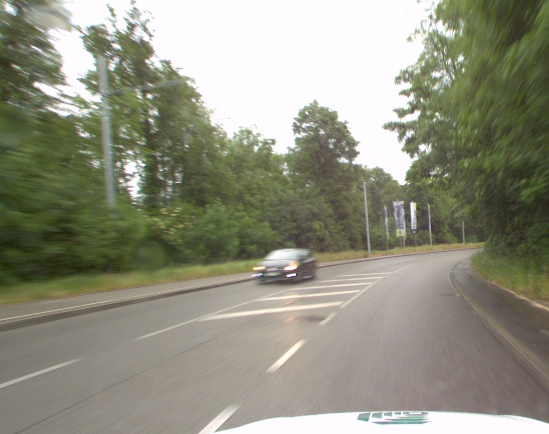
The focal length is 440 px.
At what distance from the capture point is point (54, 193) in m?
19.6

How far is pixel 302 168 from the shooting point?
51.3m

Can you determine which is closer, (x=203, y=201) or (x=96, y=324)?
(x=96, y=324)

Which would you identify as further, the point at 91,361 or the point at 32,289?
the point at 32,289

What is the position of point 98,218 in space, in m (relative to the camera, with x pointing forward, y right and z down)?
(20.60, -6.87, 0.11)

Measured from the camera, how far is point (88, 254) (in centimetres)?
1912

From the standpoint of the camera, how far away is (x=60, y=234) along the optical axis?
2006 cm

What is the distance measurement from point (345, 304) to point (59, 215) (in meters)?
11.3

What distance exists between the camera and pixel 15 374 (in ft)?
20.2

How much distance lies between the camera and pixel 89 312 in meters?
11.5

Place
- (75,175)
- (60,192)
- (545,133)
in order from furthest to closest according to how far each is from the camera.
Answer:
(75,175)
(60,192)
(545,133)

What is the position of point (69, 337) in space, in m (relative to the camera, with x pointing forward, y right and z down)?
(8.47, -3.31, 2.06)

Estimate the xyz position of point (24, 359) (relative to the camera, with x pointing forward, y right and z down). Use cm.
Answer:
(698, -328, 196)

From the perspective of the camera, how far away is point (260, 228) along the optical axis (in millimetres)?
36415

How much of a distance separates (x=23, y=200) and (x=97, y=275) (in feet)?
12.1

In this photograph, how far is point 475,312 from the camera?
8.65 metres

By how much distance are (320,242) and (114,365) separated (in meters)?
41.3

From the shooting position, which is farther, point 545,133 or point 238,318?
point 238,318

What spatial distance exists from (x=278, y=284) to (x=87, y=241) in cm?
724

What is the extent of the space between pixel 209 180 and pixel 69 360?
135 ft

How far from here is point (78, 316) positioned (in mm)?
10936

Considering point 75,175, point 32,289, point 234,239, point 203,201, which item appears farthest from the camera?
point 203,201

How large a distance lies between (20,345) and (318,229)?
37.9 m
